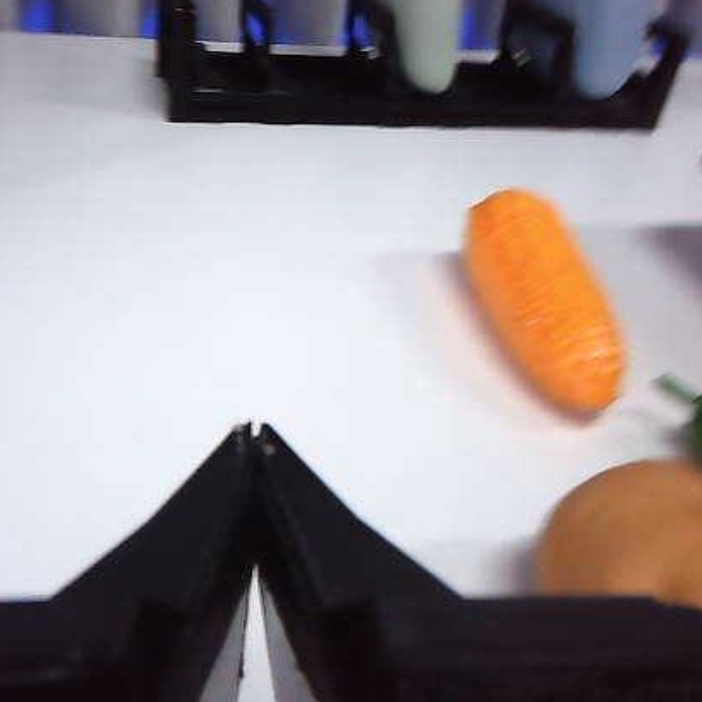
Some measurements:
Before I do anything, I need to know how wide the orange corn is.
0.045 m
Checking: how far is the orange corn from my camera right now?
0.325 m
